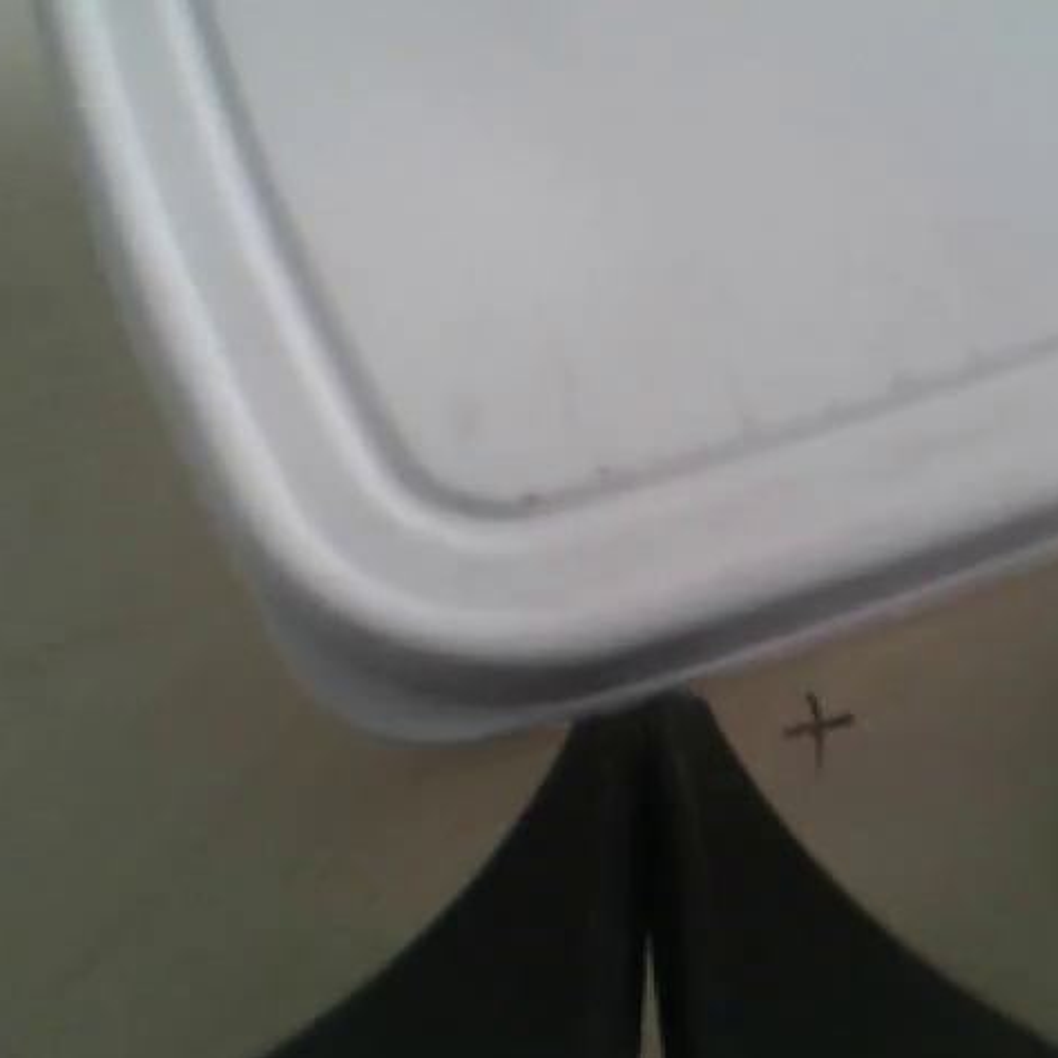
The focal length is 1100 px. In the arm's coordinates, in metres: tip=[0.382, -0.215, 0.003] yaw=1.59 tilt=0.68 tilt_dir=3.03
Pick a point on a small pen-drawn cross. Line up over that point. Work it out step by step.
Small pen-drawn cross: pixel (820, 724)
Spot straight below the gripper: (624, 790)
Offset right in the picture ≈ 0.026 m
Offset up in the picture ≈ 0.008 m
Picture right, in the arm's axes = (cos(yaw), sin(yaw)) = (cos(1.59), sin(1.59)) = (-0.019, 1.000)
Picture up, in the arm's axes = (-sin(yaw), cos(yaw)) = (-1.000, -0.019)
Move = offset right × picture right + offset up × picture up = 0.026 × (-0.019, 1.000) + 0.008 × (-1.000, -0.019) = (-0.008, 0.026) m
Target = tip + move = (0.382, -0.215) + (-0.008, 0.026) = (0.374, -0.189) m
Distance to move = √((-0.008)² + 0.026²) = 0.027 m
Lined up before the move (within 0.02 m)? 0.027 ≥ 0.02, so no
